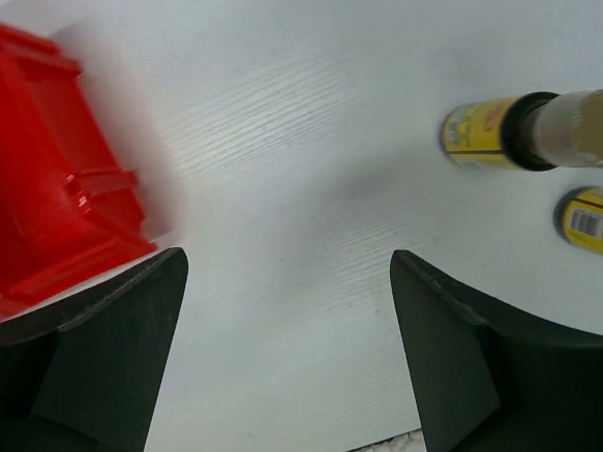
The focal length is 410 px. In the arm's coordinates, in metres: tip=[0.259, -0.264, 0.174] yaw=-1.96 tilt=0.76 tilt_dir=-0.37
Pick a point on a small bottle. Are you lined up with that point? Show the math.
Small bottle: pixel (595, 218)
Spot straight below the gripper: (301, 208)
Offset right in the image ≈ 0.183 m
Offset up in the image ≈ 0.000 m
Image right, in the arm's axes = (cos(yaw), sin(yaw)) = (cos(-1.96), sin(-1.96)) = (-0.379, -0.925)
Image up, in the arm's axes = (-sin(yaw), cos(yaw)) = (0.925, -0.379)
Move = offset right * image right + offset up * image up = 0.183 * (-0.379, -0.925) + 0.000 * (0.925, -0.379) = (-0.069, -0.169) m
New position = tip + move = (0.259, -0.264) + (-0.069, -0.169) = (0.190, -0.433) m
Length of the move = sqrt((-0.069)^2 + (-0.169)^2) = 0.183 m
Lined up (within 0.02 m)? 0.183 >= 0.02, so no
